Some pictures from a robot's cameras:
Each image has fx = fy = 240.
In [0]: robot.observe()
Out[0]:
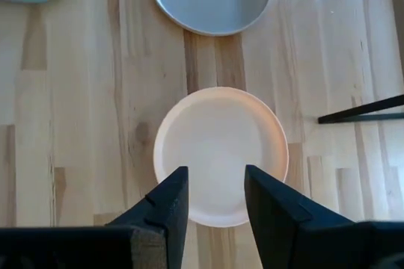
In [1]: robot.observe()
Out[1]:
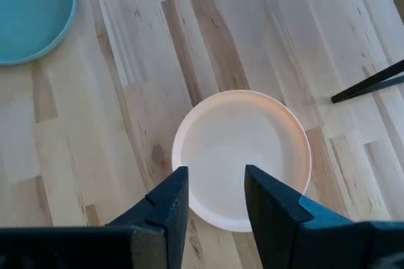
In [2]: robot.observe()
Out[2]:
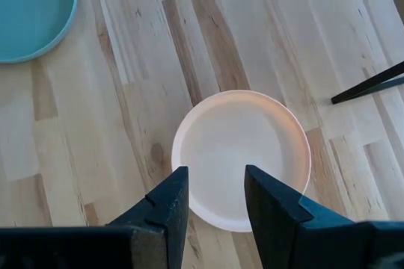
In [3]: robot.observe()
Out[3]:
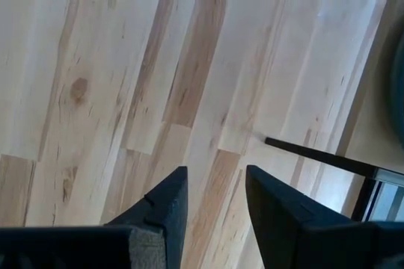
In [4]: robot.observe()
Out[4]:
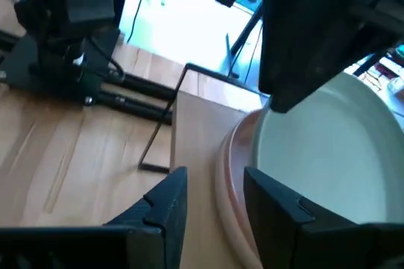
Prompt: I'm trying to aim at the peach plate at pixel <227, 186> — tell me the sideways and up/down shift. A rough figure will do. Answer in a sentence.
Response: Aiming the tool tip at the peach plate at pixel <227, 186> without moving forward requires 1 centimeter to the right and 4 centimeters down.

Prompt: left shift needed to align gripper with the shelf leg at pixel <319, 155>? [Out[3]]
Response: no

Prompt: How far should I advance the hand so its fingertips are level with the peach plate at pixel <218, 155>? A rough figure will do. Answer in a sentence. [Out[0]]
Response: Along the tool axis, the peach plate at pixel <218, 155> sits beyond the tool tip by 22 centimeters.

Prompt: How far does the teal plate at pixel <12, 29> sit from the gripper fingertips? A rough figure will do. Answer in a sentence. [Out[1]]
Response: The gap from the gripper tips to the teal plate at pixel <12, 29> is around 40 centimeters.

